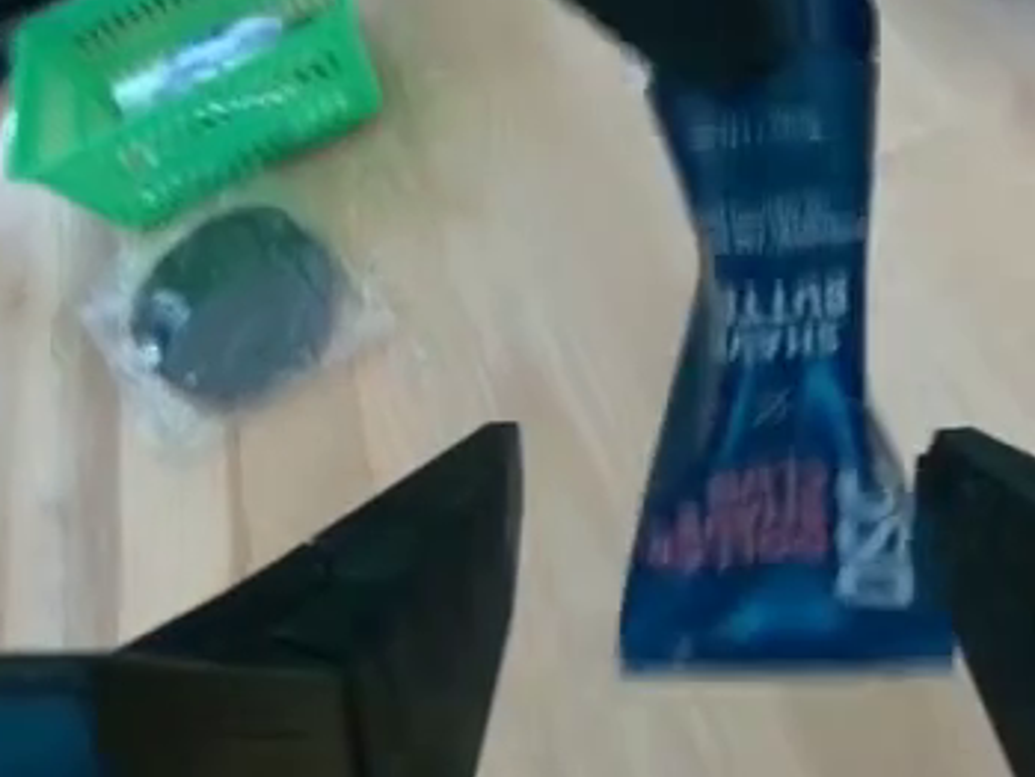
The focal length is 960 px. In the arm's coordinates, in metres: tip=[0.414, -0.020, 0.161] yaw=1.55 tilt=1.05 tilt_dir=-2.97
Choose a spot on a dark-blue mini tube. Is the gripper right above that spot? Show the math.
Dark-blue mini tube: at (772, 318)
Spot straight below the gripper: (735, 493)
Offset right in the picture ≈ 0.009 m
Offset up in the picture ≈ 0.016 m
Picture right, in the arm's axes = (cos(yaw), sin(yaw)) = (cos(1.55), sin(1.55)) = (0.021, 1.000)
Picture up, in the arm's axes = (-sin(yaw), cos(yaw)) = (-1.000, 0.021)
Move = offset right * picture right + offset up * picture up = 0.009 * (0.021, 1.000) + 0.016 * (-1.000, 0.021) = (-0.016, 0.009) m
New position = tip + move = (0.414, -0.020) + (-0.016, 0.009) = (0.398, -0.011) m
Length of the move = sqrt((-0.016)^2 + 0.009^2) = 0.018 m
Lined up (within 0.02 m)? 0.018 < 0.02, so yes
